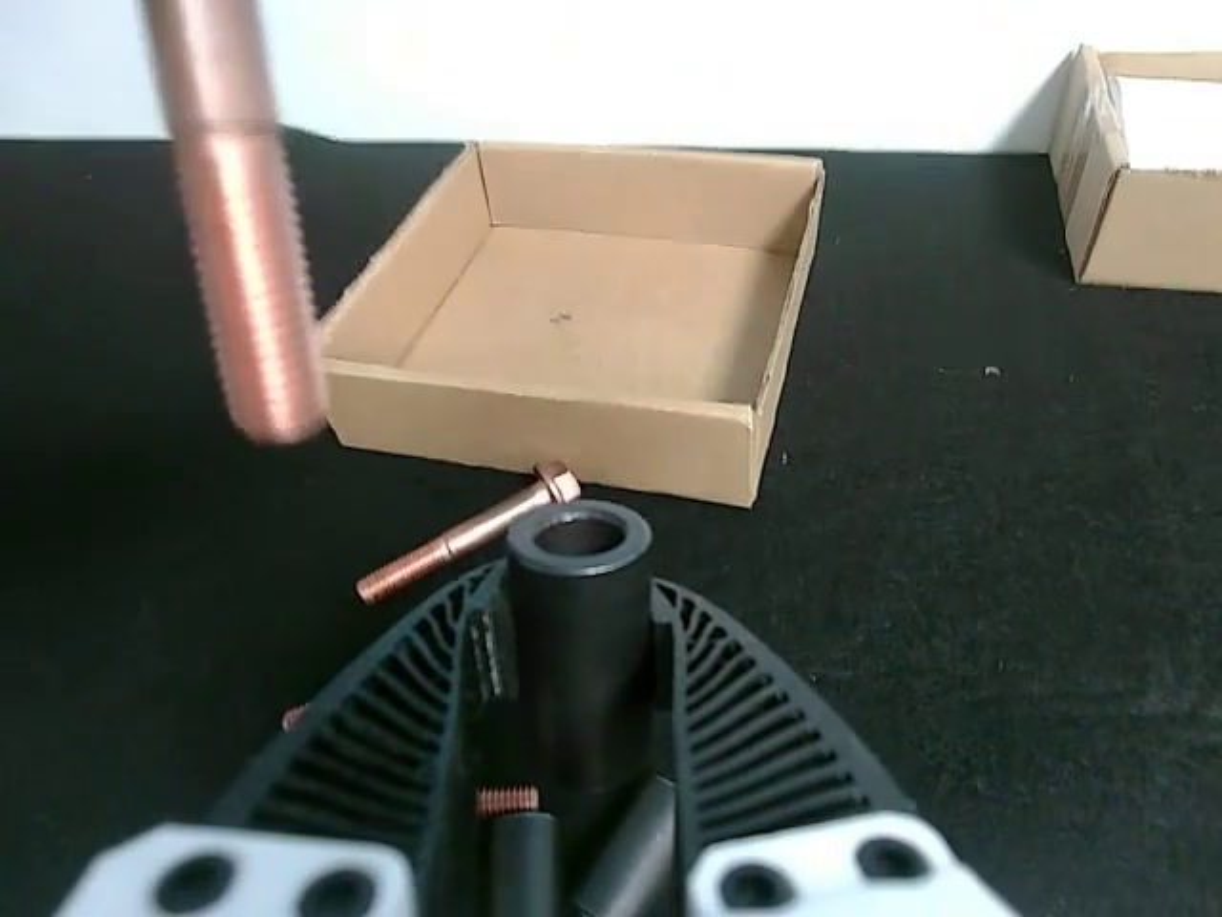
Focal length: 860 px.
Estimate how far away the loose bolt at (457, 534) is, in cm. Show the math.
Physical size ≈ 7.7 cm
Opposite edges: (358, 587), (572, 474)
Size in the image = √((572 − 358)² + (587 − 474)²) = 242 px
Distance = focal length × physical size / size in the image = 860 × 7.7 / 242 = 27.4 cm
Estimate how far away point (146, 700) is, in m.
0.254
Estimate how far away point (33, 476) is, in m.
0.322
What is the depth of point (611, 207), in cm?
38.5
